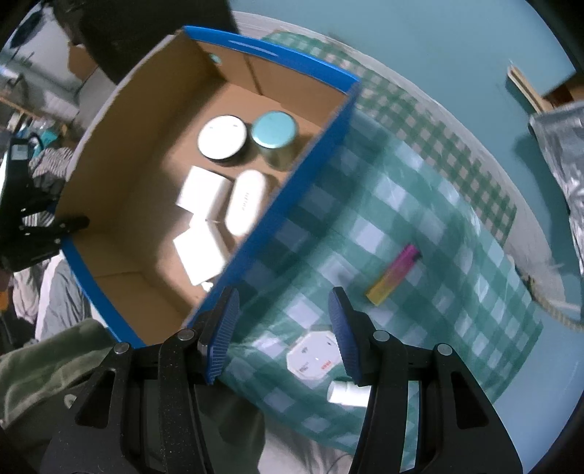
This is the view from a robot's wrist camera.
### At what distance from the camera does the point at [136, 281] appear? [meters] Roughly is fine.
around 0.25 meters

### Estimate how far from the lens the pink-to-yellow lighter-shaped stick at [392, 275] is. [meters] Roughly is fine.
around 0.23 meters

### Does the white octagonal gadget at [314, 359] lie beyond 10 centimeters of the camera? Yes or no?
yes

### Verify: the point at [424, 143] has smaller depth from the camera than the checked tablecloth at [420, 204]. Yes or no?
no

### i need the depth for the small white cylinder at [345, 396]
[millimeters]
around 209 millimeters

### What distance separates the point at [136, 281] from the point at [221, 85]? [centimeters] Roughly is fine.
around 30 centimeters

